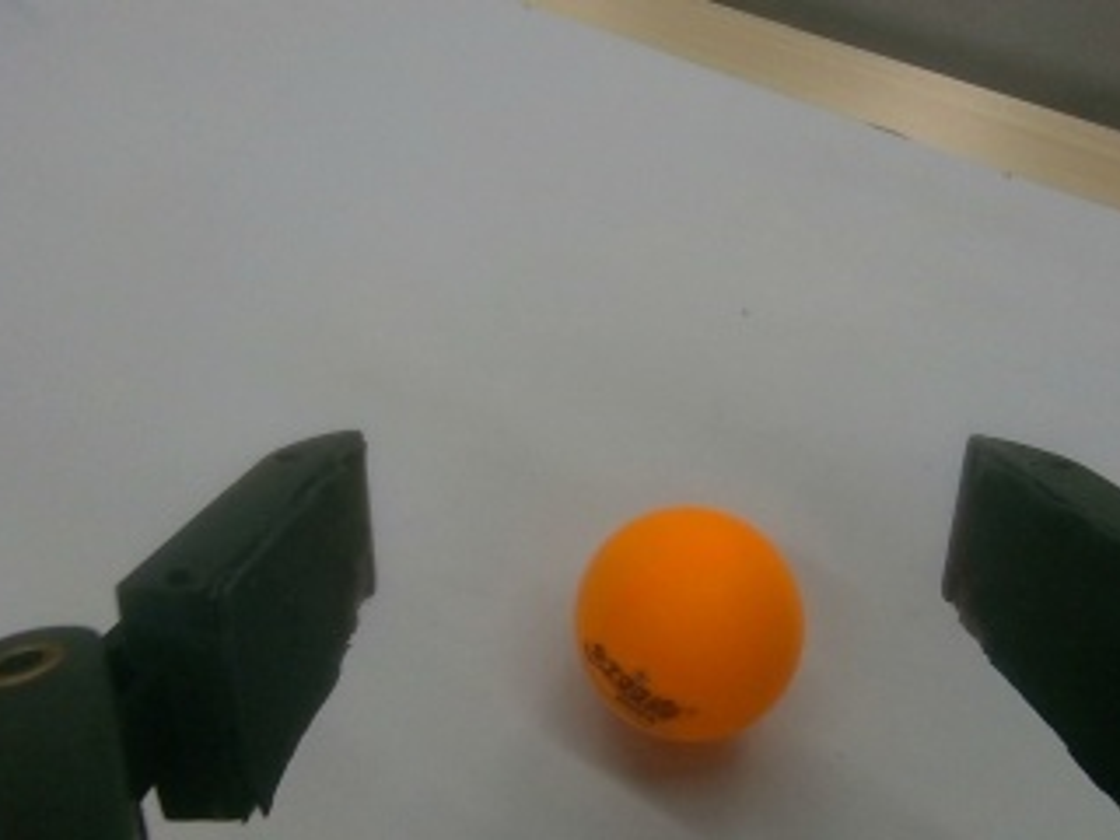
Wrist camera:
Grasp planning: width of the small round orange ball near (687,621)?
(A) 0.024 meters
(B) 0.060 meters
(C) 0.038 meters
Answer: (C) 0.038 meters
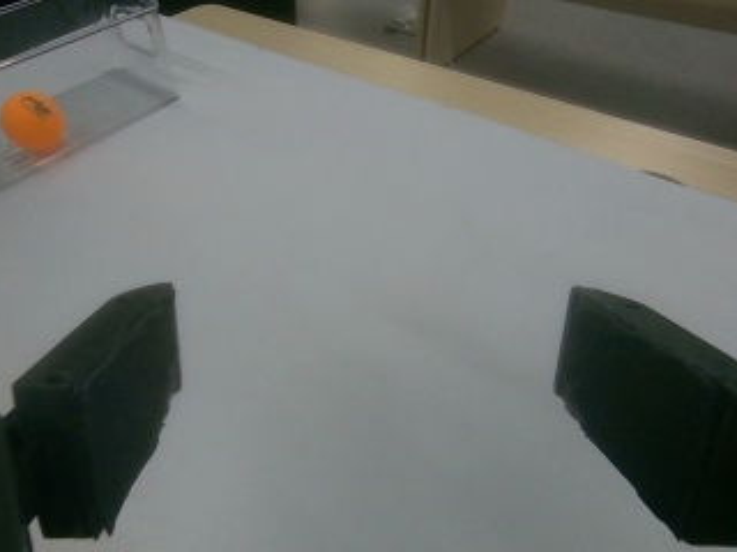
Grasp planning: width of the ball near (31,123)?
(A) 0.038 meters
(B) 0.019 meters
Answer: (A) 0.038 meters
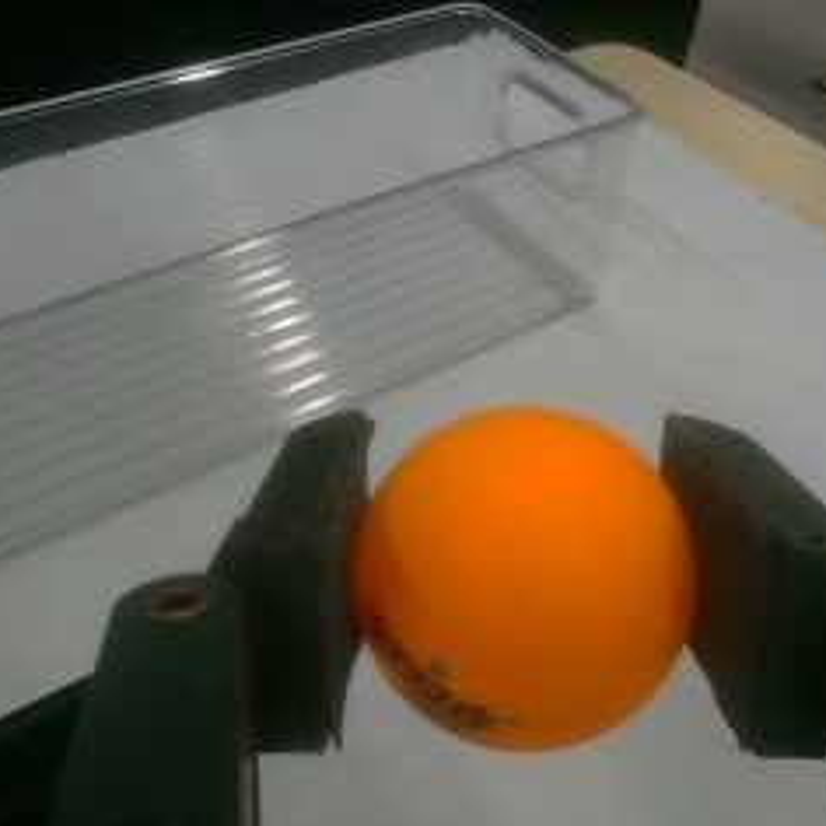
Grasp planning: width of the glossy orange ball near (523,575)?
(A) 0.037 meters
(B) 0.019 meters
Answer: (A) 0.037 meters
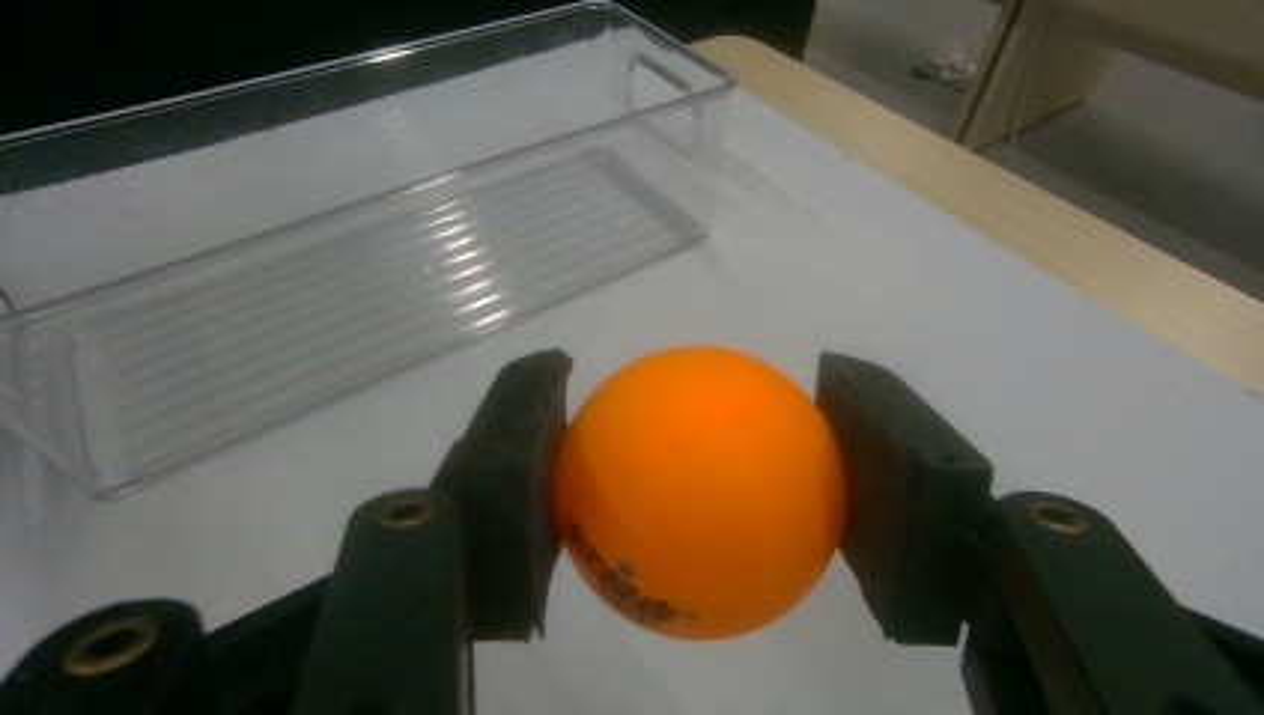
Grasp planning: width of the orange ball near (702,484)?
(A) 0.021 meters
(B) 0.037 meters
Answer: (B) 0.037 meters
